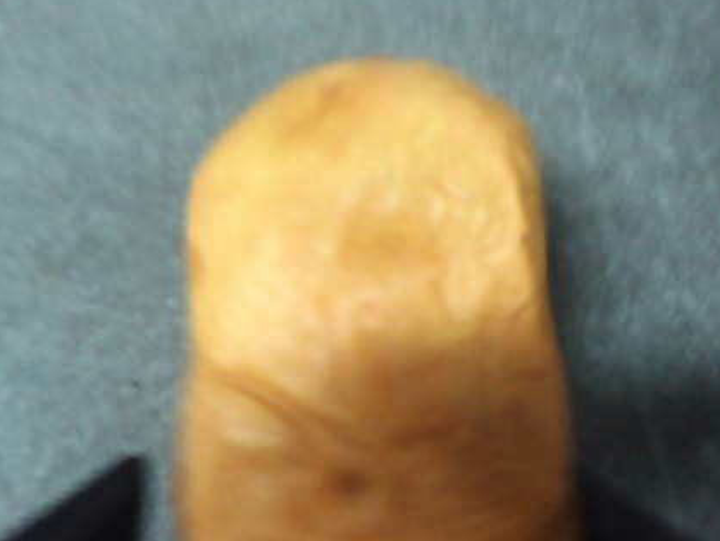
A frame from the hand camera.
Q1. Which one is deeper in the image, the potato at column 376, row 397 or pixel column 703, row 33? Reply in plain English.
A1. Between pixel column 703, row 33 and the potato at column 376, row 397, the more distant from the lens is pixel column 703, row 33.

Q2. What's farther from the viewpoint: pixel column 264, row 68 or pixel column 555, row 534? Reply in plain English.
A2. Between pixel column 264, row 68 and pixel column 555, row 534, the more distant from the lens is pixel column 264, row 68.

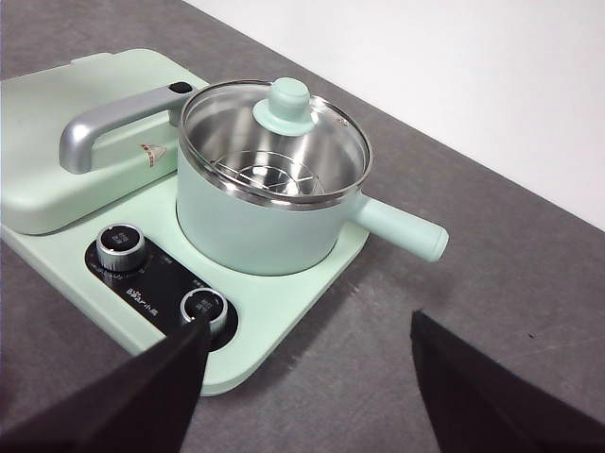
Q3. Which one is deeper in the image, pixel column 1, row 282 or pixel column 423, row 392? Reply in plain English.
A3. Between pixel column 423, row 392 and pixel column 1, row 282, the more distant from the lens is pixel column 1, row 282.

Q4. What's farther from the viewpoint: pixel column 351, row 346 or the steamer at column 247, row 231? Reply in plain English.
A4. Between pixel column 351, row 346 and the steamer at column 247, row 231, the more distant from the lens is pixel column 351, row 346.

